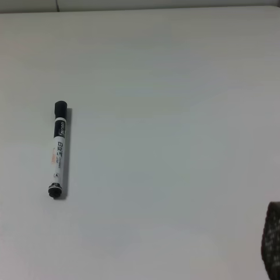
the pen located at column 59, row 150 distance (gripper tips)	12.6 in
